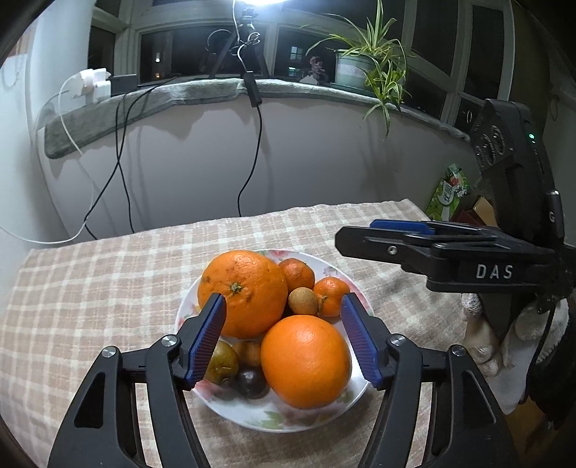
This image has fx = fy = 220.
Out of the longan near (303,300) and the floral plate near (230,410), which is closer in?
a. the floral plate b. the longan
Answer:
a
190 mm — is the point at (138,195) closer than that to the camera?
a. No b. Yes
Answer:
a
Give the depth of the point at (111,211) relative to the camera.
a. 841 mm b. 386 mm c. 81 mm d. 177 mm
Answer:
b
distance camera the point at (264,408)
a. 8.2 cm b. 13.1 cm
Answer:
b
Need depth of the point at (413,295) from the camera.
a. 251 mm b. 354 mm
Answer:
a
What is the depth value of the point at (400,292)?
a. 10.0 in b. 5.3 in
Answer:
a
